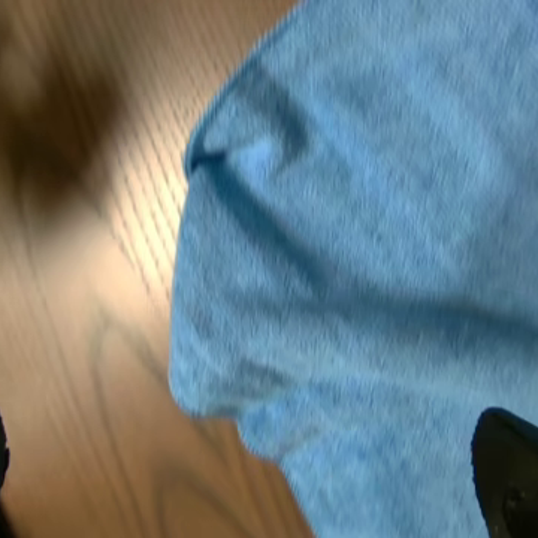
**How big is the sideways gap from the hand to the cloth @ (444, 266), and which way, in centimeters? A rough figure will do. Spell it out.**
Nine centimetres to the right.

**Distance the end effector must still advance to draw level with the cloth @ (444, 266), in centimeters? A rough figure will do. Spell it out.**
Eleven centimetres.

